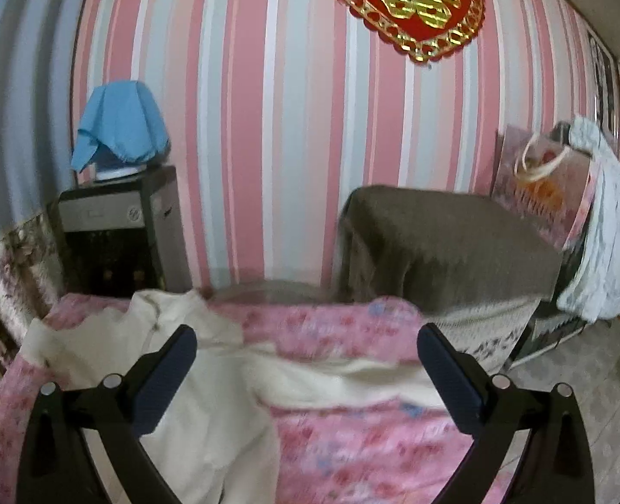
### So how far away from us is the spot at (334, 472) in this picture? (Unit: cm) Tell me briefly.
Close to 28.6cm.

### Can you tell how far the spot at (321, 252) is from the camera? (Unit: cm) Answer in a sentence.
I'd say 110.3cm.

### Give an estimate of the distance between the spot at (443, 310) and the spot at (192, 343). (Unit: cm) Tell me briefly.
roughly 70.3cm

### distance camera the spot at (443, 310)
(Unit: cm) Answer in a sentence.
I'd say 65.4cm.

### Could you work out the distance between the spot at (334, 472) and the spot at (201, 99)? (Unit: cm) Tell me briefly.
Approximately 106.3cm.

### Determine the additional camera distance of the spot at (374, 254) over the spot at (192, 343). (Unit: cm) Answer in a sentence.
The gap is 63.0cm.

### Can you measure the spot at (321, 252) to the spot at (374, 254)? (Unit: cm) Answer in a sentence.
My estimate is 39.7cm.

